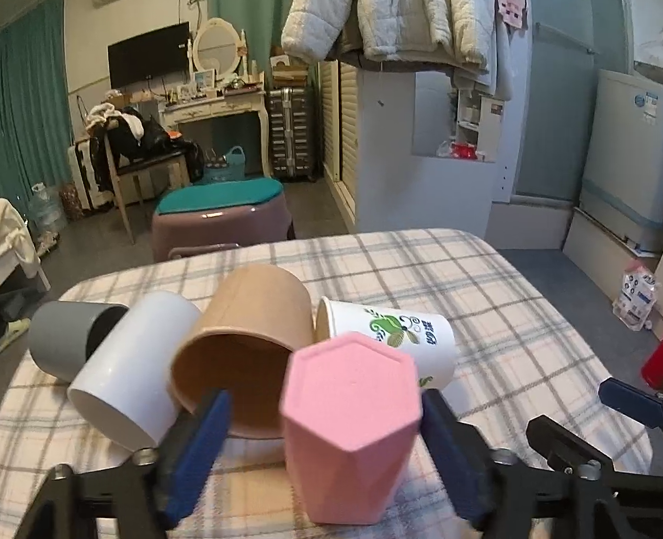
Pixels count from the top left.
distance from the plaid tablecloth at 503,307 to pixel 272,147? -> 215.0 centimeters
Locate a pink hexagonal cup and estimate the distance from the camera (centimetres). -> 351,428, 9.2 centimeters
Estimate the distance from the camera to pixel 560,369. -> 21.4 centimeters
